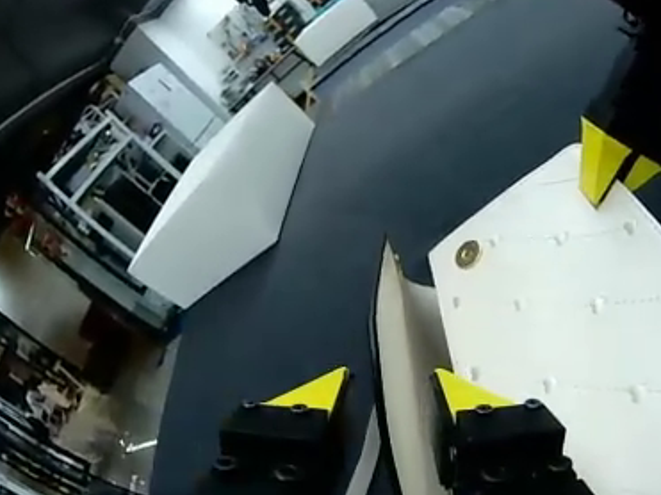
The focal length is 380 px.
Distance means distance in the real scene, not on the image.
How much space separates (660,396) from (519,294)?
9.1cm

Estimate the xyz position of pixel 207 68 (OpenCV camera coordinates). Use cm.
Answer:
(-192.5, -262.5, 499.7)

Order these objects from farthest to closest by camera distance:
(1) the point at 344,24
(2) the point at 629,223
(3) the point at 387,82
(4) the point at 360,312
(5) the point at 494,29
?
(1) the point at 344,24, (3) the point at 387,82, (5) the point at 494,29, (4) the point at 360,312, (2) the point at 629,223

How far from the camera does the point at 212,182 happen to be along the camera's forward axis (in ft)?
1.699

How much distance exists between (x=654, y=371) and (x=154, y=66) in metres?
5.596

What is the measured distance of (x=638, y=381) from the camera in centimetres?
9.8

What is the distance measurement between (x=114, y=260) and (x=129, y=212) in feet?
1.975

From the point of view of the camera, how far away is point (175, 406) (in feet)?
1.674

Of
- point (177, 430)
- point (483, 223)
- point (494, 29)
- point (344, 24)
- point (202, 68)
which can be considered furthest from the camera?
point (202, 68)

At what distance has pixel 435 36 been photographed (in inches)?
26.95

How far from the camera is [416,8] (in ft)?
3.360

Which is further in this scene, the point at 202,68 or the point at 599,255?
the point at 202,68

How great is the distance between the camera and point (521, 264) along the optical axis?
0.179 m

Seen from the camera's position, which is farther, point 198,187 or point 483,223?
point 198,187

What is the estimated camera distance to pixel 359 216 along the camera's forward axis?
0.443 m

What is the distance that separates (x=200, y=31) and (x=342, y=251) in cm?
577.9

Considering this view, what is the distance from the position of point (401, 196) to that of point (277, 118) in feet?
1.391

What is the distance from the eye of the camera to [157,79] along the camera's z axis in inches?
170.27

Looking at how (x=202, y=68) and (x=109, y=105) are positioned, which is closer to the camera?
(x=109, y=105)

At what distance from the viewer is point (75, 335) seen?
142.21 inches

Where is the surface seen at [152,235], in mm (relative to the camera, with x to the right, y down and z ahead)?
(-320, -19, 621)

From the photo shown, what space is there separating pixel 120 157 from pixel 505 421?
4.309 meters

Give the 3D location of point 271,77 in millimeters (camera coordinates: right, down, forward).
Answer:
(-901, -2394, 4957)
